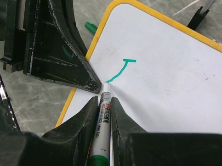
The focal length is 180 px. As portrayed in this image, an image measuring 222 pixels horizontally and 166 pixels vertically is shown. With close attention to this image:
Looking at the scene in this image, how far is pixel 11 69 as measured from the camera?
0.591 ft

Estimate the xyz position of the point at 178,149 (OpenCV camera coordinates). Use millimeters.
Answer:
(12, 12, 33)

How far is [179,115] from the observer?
185mm

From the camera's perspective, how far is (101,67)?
0.20 metres

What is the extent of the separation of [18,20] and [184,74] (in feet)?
0.55

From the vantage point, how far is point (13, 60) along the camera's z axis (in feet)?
0.60

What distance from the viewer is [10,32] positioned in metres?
0.17

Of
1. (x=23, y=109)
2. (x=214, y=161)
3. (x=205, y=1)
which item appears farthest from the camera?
(x=23, y=109)

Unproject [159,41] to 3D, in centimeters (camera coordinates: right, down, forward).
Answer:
(4.7, -4.0, 17.3)

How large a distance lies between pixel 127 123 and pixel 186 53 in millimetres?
110

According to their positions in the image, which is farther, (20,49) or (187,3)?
(187,3)

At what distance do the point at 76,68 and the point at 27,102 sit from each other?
186 mm

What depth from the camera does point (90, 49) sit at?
19.5cm

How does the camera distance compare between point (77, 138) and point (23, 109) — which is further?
point (23, 109)

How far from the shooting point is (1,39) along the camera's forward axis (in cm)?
20.0

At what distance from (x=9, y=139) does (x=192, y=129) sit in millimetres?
185

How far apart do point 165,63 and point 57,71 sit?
117mm

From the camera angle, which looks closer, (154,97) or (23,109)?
(154,97)

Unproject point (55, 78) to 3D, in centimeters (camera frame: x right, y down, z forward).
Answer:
(-6.3, -0.5, 20.5)

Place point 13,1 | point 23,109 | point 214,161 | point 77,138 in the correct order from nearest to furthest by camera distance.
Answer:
point 214,161 < point 77,138 < point 13,1 < point 23,109

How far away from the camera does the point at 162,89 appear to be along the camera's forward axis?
18.5 centimetres

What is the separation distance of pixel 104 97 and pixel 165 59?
0.07 meters

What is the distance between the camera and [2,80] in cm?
35.1
